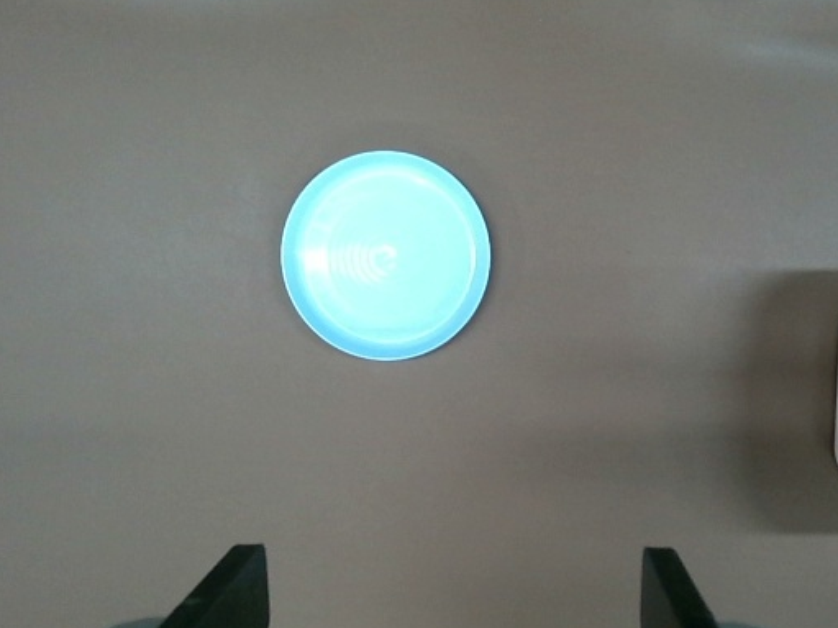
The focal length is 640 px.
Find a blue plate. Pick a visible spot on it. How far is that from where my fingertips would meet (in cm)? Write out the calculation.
Where the fingertips would meet: pixel (453, 583), depth ≈ 16.4 cm
Blue plate: pixel (384, 241), depth ≈ 57.6 cm
Ahead = object depth - fingertip depth = 57.6 - 16.4 = 41.2 cm
Right of the fingertips ≈ -8.9 cm
Down from the fingertips ≈ -15.4 cm
Total distance = √(ahead² + right² + down²) = √(41.2² + (-8.9)² + (-15.4)²) = 44.9 cm
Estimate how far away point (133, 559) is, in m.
0.588
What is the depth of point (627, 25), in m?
0.581
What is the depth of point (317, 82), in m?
0.569
